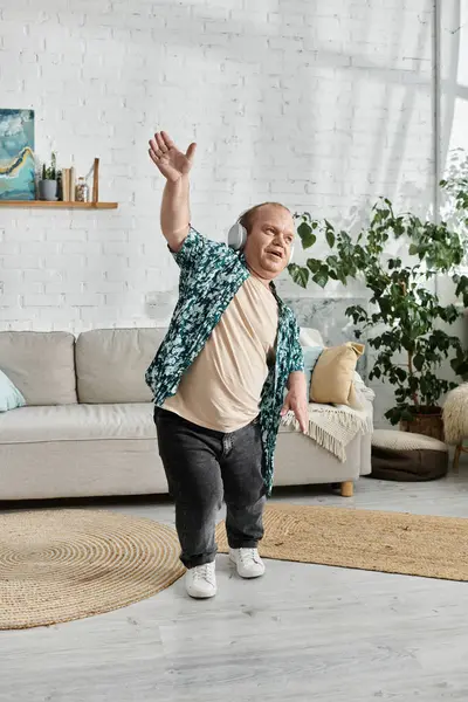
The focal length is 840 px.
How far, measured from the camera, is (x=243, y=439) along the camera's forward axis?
256cm

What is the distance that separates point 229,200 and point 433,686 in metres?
3.34

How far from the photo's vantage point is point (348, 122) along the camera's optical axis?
193 inches

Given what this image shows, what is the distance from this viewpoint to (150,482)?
11.9 ft

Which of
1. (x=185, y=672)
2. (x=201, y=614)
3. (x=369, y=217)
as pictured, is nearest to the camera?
(x=185, y=672)

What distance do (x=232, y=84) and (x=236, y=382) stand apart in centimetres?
277

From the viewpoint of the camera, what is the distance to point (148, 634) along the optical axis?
2229 mm

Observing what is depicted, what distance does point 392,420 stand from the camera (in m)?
4.67

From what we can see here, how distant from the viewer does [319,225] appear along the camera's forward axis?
4.91 m

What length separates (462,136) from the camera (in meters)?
4.99

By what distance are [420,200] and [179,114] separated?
5.05 ft

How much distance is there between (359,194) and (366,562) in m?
2.70

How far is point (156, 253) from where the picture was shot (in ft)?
15.4

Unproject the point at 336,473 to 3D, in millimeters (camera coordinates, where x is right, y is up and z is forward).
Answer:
(464, -555, 3797)

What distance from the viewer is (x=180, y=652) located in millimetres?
2107

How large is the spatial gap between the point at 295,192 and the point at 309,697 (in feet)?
11.3

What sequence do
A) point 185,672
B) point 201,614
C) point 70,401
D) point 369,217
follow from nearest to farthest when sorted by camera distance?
1. point 185,672
2. point 201,614
3. point 70,401
4. point 369,217

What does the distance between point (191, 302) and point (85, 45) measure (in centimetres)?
266

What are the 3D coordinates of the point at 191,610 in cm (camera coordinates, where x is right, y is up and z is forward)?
(-12, -74, 240)

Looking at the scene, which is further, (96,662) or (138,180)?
(138,180)

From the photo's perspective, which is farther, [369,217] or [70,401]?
[369,217]

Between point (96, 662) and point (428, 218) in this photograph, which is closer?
point (96, 662)

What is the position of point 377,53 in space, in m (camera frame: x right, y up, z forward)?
(0.85, 1.76, 4.94)
